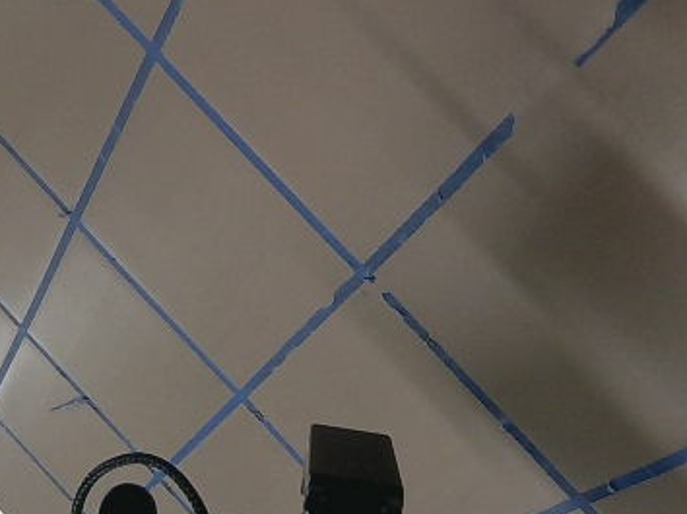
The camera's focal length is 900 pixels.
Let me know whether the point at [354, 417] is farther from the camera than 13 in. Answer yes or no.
yes
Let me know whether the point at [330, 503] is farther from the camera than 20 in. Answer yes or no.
no
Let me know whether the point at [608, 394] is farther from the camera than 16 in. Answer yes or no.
yes
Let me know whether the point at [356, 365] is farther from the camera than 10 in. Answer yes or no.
yes
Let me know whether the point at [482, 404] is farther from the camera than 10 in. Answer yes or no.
yes
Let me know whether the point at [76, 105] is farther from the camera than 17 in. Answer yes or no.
yes
